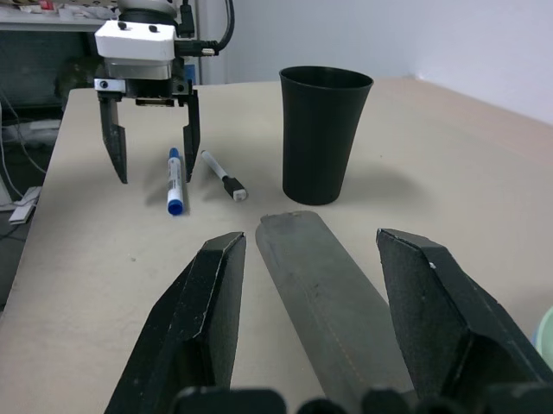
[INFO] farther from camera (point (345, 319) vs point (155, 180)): Point (155, 180)
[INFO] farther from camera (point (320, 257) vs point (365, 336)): Point (320, 257)
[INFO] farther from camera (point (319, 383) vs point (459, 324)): Point (319, 383)
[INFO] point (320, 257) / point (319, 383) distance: 75 mm
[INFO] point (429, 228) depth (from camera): 309 mm
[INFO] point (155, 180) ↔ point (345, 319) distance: 252 mm
